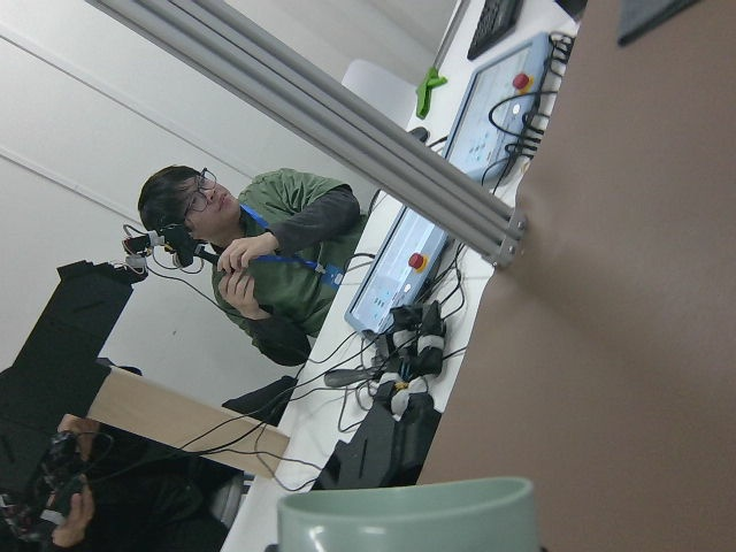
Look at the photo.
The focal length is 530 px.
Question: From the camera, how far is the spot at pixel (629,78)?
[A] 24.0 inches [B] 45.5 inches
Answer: A

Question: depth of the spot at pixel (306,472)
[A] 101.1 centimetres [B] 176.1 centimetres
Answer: A

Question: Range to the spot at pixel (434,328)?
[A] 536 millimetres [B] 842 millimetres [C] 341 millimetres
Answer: B

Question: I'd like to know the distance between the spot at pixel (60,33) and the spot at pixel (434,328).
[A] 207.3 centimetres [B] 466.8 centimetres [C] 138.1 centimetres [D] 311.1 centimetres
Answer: A

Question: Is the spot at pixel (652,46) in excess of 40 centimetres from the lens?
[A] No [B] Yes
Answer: B

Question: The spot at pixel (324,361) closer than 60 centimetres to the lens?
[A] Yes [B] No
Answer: B

